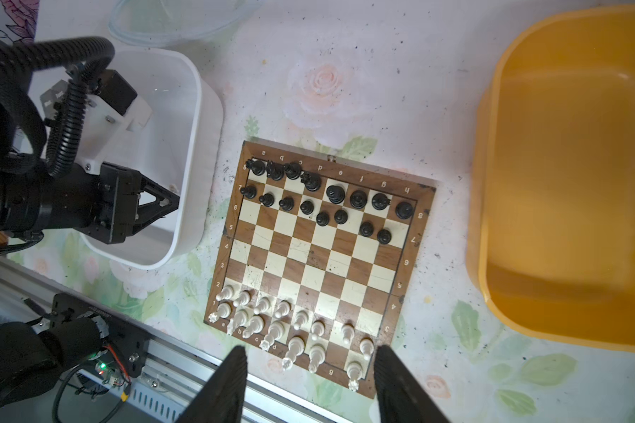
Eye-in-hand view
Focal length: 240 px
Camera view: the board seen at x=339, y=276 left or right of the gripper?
right

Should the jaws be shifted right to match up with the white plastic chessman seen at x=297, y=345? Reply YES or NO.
NO

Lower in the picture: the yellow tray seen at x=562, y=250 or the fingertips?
the fingertips

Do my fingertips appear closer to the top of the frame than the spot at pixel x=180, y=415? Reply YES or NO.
YES

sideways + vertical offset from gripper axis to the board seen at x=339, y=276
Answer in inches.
right 1.5 in / down 3.7 in

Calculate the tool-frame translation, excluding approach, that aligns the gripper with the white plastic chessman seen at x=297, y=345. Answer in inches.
left 0.5 in / down 6.7 in

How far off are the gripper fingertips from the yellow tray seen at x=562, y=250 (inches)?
about 11.8 in

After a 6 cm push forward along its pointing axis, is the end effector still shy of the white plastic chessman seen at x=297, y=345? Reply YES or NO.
YES

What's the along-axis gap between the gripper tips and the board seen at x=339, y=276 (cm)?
about 16.5 cm

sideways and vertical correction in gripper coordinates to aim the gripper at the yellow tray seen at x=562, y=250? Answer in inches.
right 10.2 in / down 1.8 in

